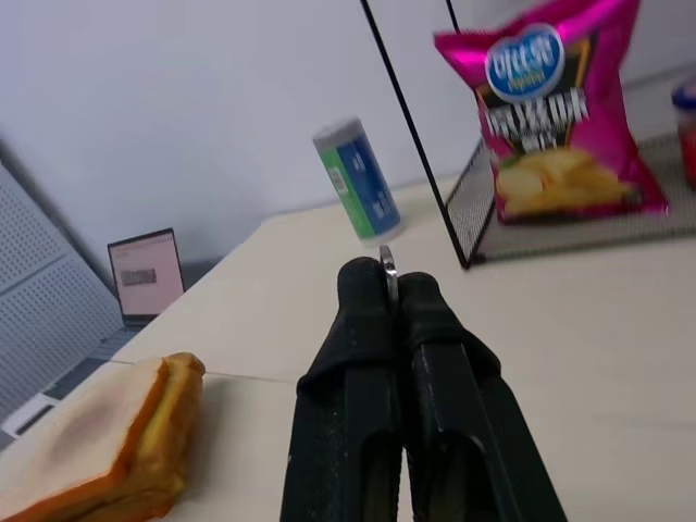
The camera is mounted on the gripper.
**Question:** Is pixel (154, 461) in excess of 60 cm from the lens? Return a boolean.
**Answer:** false

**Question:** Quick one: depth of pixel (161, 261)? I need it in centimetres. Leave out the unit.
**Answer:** 98.3

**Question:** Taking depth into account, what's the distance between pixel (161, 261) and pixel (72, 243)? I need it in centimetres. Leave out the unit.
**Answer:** 59.2

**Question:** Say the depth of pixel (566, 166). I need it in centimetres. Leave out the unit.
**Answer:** 33.3

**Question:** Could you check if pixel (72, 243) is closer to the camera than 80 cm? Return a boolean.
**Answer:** false

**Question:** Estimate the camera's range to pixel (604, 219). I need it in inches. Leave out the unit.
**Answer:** 14.4

